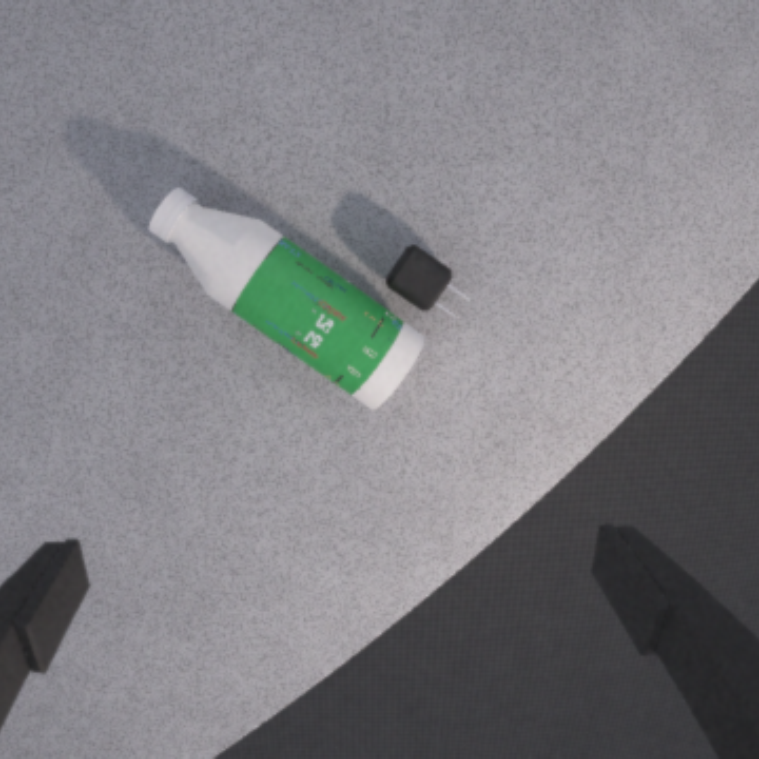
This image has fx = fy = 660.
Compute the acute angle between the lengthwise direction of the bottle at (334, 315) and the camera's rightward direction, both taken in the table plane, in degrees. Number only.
36
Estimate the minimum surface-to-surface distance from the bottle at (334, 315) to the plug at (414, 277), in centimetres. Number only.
1.1
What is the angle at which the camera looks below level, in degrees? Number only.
76
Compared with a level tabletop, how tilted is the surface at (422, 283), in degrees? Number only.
1
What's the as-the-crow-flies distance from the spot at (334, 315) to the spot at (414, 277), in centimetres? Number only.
5.3
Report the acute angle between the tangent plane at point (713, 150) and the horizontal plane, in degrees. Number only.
0
